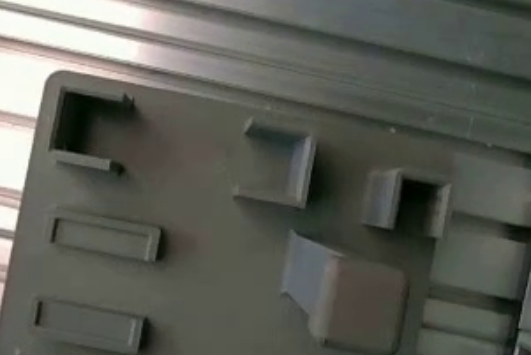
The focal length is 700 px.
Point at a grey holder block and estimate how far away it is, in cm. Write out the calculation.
Position in the image: (355, 299)
Opposite edges: (325, 345), (355, 259)
Size in pixels = sqrt((355 - 325)^2 + (345 - 259)^2) = 91 px
Physical size ≈ 3.0 cm
Depth = focal length * physical size / size in pixels = 700 * 3.0 / 91 = 23.1 cm
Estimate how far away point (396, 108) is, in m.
0.376
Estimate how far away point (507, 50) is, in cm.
37.7
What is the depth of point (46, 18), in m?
0.375
